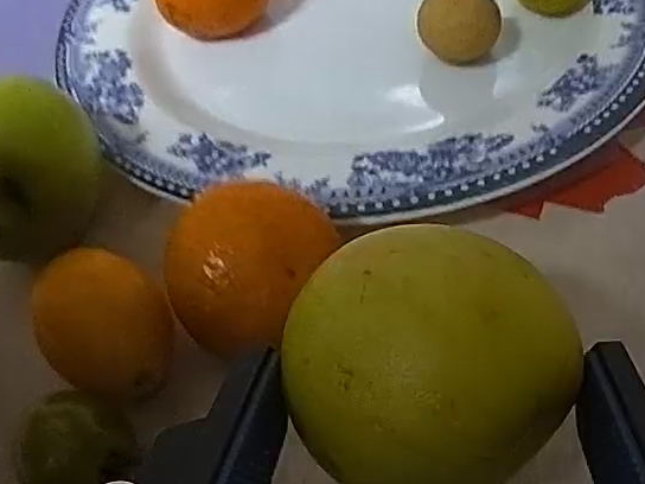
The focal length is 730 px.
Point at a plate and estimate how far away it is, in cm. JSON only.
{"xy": [332, 102], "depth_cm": 22.1}
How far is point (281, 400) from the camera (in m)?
0.114
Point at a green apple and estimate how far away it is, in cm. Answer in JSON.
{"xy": [16, 151], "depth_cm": 15.8}
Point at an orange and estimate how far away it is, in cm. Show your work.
Position in the image: (246, 247)
Edge pixels: (193, 337), (287, 187)
Span in pixels = sqrt((287 - 193)^2 + (337 - 187)^2) = 177 px
Physical span: about 3.8 cm
Depth = focal length * physical span / span in pixels = 730 * 3.8 / 177 = 15.7 cm
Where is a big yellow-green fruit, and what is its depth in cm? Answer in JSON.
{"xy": [430, 354], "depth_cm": 10.0}
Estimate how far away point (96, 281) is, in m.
0.146
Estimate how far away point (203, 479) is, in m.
0.081
